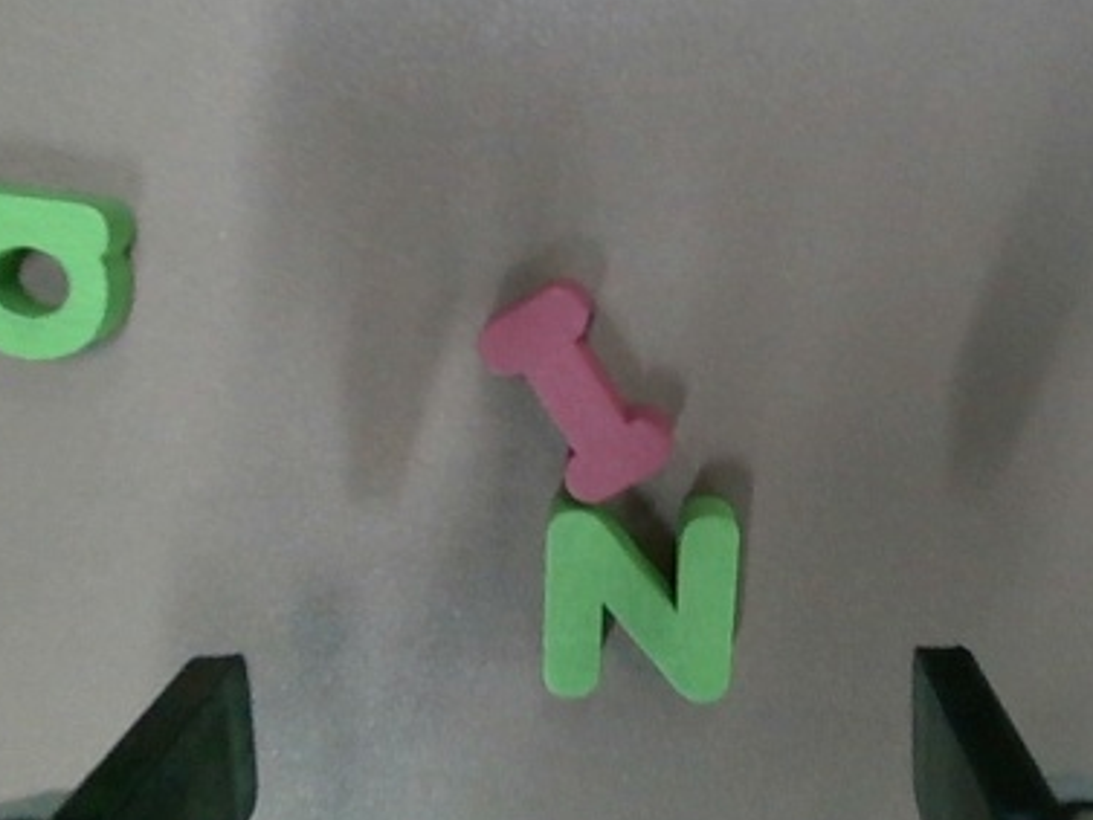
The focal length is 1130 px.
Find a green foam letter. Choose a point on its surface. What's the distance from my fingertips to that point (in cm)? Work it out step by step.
Where the fingertips would meet: pixel (584, 667), depth ≈ 16.4 cm
Green foam letter: pixel (598, 575), depth ≈ 17.0 cm
Forward = object depth - fingertip depth = 17.0 - 16.4 = 0.6 cm
Right of the fingertips ≈ 0.2 cm
Down from the fingertips ≈ -1.2 cm
Straight-line distance = √(forward² + right² + down²) = √(0.6² + 0.2² + (-1.2)²) = 1.4 cm
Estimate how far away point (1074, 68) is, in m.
0.163
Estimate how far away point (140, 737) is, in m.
0.124
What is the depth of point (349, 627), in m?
0.179
